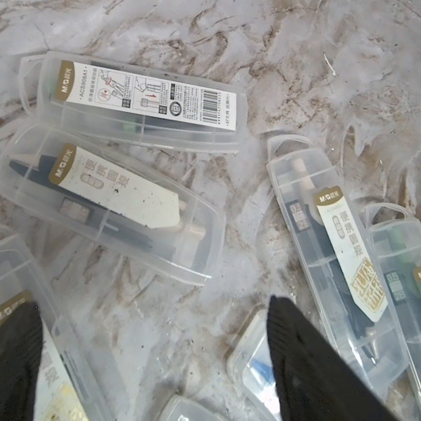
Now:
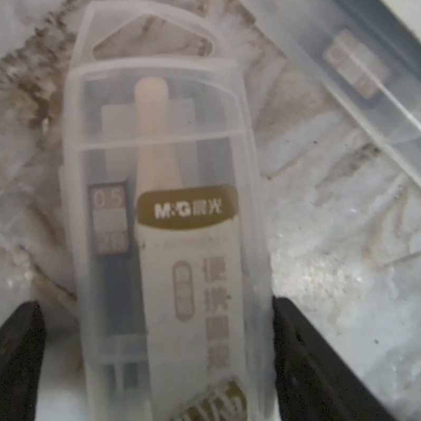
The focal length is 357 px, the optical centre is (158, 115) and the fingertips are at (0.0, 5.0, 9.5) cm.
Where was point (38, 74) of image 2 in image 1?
out of view
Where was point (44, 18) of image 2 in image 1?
out of view
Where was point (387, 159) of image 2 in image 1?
[110, 247]
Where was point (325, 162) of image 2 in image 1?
[83, 260]
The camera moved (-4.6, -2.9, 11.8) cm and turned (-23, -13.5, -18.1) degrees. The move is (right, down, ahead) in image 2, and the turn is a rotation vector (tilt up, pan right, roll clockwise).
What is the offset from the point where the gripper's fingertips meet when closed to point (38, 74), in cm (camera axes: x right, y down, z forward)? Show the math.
Match in image 1: out of view, so can't triangulate
Depth ≈ 9.1 cm
Right of the camera = (x - centre x) * depth / focal length = (38 - 158) * 9.1 / 357 = -3.1 cm
Down from the camera = (y - centre y) * depth / focal length = (74 - 115) * 9.1 / 357 = -1.0 cm
From the fingertips = (right, down, depth) - fingertips = (-3.1, -1.0, 9.1) - (0.0, 5.0, 9.5) = (-3.1, -6.0, -0.4) cm
Would closing now pinch that exact spot? no
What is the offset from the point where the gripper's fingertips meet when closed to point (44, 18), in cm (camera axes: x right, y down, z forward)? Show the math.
Match in image 1: out of view, so can't triangulate
Depth ≈ 8.9 cm
Right of the camera = (x - centre x) * depth / focal length = (44 - 158) * 8.9 / 357 = -2.8 cm
Down from the camera = (y - centre y) * depth / focal length = (18 - 115) * 8.9 / 357 = -2.4 cm
From the fingertips = (right, down, depth) - fingertips = (-2.8, -2.4, 8.9) - (0.0, 5.0, 9.5) = (-2.8, -7.4, -0.6) cm
Would closing now pinch that exact spot? no
